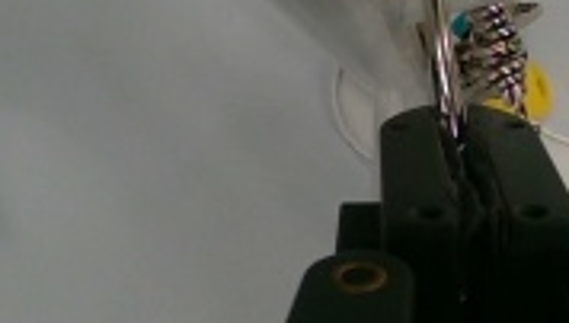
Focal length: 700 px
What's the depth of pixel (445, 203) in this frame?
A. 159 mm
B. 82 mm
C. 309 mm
B
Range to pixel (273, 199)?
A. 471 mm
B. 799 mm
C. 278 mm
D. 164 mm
C
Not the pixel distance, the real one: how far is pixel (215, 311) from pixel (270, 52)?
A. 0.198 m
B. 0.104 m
B
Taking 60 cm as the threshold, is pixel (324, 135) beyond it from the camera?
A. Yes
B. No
B
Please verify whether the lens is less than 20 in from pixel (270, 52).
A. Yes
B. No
A
